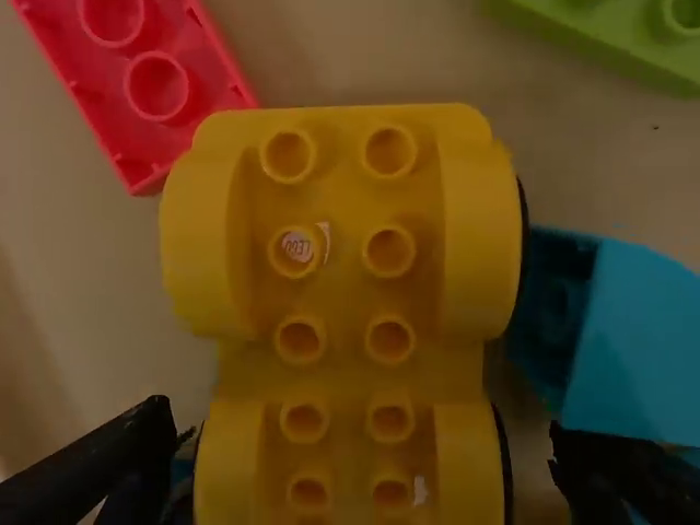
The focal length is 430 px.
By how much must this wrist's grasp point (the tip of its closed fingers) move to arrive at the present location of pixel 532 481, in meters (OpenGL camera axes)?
(0.043, -0.020, -0.012)

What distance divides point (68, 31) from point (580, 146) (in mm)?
112

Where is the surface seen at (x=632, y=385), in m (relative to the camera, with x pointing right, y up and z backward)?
(0.045, -0.019, -0.069)

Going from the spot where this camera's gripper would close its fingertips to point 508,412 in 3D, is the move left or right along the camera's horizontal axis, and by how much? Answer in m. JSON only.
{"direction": "right", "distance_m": 0.036}

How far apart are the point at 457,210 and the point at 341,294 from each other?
25 mm

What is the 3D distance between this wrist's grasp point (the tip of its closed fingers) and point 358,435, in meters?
0.01

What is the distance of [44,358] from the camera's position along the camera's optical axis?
0.11 metres

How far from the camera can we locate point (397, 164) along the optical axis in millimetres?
72

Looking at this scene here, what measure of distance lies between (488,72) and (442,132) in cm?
3.1

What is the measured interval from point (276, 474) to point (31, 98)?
100mm

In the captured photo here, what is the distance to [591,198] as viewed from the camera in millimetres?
96

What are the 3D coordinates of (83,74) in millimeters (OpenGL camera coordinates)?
(-58, 40, -89)

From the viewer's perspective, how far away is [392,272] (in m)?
0.07

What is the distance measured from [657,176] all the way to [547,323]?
4.4cm

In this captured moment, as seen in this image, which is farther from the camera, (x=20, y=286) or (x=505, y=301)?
(x=20, y=286)

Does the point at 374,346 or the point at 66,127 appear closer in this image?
the point at 374,346

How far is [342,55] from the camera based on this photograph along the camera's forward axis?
0.307 ft

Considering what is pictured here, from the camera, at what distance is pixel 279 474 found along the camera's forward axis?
8.3 cm

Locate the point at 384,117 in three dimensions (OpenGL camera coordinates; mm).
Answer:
(4, 26, -74)

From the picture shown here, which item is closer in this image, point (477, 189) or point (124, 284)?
point (477, 189)

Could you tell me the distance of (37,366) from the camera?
0.352ft

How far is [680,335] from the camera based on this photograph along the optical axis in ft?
0.22

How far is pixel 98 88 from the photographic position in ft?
0.29

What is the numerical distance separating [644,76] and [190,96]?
0.09 meters

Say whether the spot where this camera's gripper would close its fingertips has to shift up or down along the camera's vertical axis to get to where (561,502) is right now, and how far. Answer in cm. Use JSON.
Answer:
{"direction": "down", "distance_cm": 2.5}
